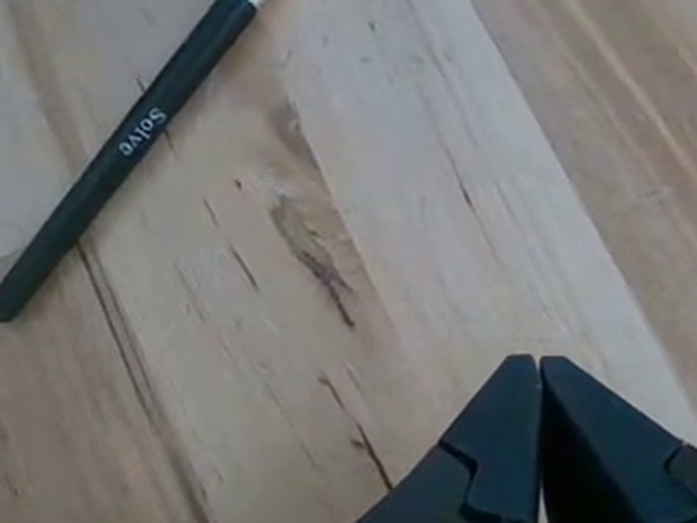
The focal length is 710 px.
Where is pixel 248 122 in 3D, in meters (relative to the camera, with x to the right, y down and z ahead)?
(-0.020, -0.030, 0.158)

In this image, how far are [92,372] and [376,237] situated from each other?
63 mm

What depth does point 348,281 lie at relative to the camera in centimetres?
14.4

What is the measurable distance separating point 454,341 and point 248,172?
0.057 metres

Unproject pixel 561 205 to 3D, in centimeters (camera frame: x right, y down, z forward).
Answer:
(4.2, -1.1, 13.7)

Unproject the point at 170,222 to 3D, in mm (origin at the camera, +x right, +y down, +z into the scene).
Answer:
(-36, -8, 157)

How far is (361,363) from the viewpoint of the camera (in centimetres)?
14.0

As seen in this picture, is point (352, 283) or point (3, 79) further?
point (3, 79)

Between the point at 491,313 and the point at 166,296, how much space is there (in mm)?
67

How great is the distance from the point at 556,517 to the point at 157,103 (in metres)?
0.116

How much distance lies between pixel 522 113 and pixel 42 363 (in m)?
0.111

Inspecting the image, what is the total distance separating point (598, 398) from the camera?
3.34 inches

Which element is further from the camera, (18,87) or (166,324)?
(18,87)

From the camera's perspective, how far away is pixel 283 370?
14.3cm

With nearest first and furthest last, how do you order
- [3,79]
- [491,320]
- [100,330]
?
1. [491,320]
2. [100,330]
3. [3,79]

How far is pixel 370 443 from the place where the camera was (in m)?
0.136

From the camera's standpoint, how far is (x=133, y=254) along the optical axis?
157mm

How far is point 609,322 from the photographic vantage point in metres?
0.129

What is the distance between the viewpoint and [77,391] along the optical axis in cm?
15.3

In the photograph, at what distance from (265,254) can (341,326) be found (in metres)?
0.022

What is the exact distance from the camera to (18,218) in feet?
0.545

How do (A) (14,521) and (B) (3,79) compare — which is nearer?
(A) (14,521)

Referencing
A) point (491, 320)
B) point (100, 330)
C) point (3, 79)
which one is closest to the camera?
point (491, 320)
